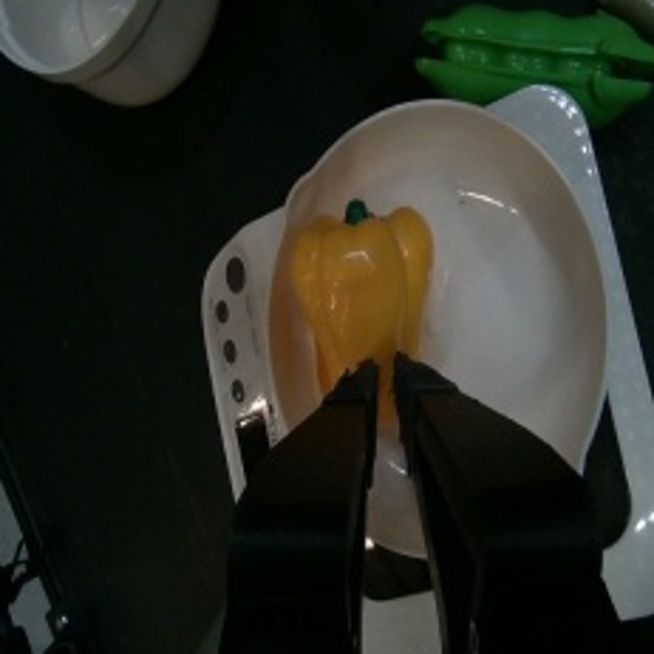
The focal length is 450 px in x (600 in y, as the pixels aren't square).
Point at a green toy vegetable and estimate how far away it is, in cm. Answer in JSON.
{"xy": [539, 52], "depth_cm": 17.0}
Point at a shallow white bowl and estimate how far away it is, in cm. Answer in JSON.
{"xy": [525, 307], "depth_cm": 16.1}
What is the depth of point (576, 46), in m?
0.166
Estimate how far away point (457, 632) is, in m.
0.099
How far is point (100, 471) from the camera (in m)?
0.259
